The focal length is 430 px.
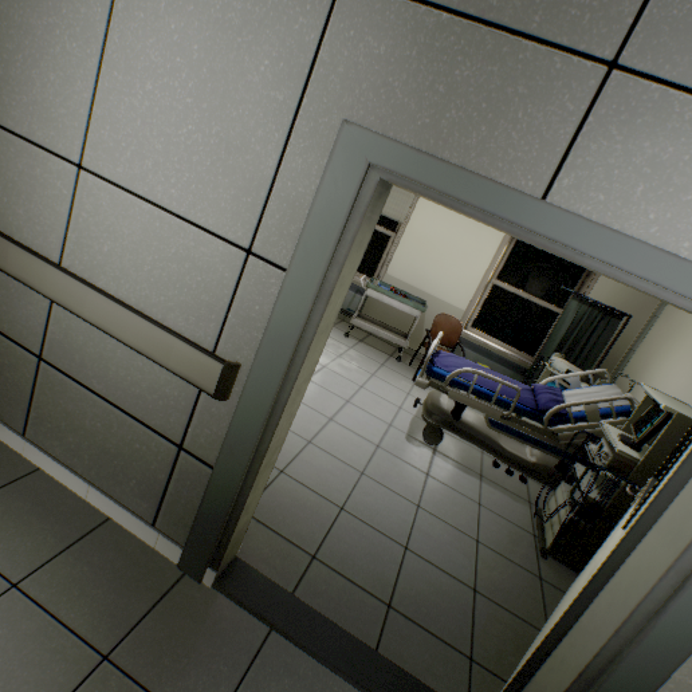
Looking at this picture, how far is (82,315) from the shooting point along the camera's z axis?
202 centimetres

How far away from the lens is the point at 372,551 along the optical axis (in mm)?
2795

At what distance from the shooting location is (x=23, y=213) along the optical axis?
208 cm

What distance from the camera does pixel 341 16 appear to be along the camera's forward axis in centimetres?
142

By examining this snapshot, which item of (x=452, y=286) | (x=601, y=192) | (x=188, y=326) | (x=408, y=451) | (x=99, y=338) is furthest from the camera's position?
(x=452, y=286)

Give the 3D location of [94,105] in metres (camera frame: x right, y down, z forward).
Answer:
(-1.07, -1.03, 1.82)

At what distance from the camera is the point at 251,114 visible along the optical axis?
1602 millimetres

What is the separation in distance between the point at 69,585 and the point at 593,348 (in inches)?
234

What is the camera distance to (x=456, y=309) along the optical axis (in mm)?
6392

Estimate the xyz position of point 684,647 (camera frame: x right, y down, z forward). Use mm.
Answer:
(1158, 1025, 1484)

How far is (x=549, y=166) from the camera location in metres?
1.33

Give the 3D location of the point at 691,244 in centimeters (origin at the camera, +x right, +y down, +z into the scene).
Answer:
(103, -30, 125)

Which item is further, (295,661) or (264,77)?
(295,661)

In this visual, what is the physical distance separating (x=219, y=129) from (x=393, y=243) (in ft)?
16.4

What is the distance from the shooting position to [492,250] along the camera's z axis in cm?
605

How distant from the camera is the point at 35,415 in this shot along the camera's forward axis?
7.72 ft

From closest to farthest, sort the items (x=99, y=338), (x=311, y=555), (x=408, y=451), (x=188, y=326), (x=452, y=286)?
(x=188, y=326) < (x=99, y=338) < (x=311, y=555) < (x=408, y=451) < (x=452, y=286)

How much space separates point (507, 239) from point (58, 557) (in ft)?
19.2

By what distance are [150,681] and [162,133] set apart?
7.16ft

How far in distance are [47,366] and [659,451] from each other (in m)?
3.80

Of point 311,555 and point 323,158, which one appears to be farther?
point 311,555

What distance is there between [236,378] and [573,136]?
154 cm

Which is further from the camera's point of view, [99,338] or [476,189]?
[99,338]
